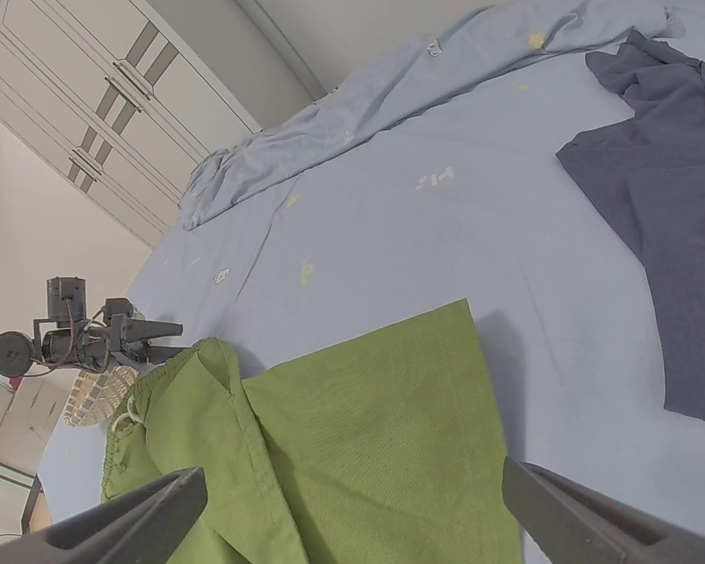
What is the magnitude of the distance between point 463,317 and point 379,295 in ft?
0.398

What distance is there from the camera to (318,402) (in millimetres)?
218

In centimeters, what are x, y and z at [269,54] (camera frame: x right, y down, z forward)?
(-39.5, -111.2, 136.4)

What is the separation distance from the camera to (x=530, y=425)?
6.61 inches

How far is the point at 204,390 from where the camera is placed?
28.7cm

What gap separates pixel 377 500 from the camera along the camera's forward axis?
17.8 cm

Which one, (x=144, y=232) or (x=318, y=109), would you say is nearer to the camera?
(x=318, y=109)

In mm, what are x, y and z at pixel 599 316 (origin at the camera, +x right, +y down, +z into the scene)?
(166, 20, 184)

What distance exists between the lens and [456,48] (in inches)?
20.13

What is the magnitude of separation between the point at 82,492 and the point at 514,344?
74.8 centimetres

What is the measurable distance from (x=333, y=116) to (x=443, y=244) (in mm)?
484

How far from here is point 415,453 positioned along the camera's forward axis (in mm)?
181

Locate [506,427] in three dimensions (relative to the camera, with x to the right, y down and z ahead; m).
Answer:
(0.096, 0.089, 0.176)

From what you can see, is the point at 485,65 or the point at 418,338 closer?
the point at 418,338

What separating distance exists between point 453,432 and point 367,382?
0.064 metres

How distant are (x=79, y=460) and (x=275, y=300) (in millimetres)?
619

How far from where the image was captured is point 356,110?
606 mm

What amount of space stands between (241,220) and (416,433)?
64.8 centimetres

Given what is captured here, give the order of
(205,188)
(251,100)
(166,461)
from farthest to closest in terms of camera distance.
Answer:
1. (251,100)
2. (205,188)
3. (166,461)

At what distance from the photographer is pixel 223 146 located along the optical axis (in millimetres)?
1370

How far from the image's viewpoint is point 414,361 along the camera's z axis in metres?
0.201

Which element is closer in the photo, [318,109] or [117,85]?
[318,109]

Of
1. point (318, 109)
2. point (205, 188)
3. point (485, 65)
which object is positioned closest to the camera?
point (485, 65)
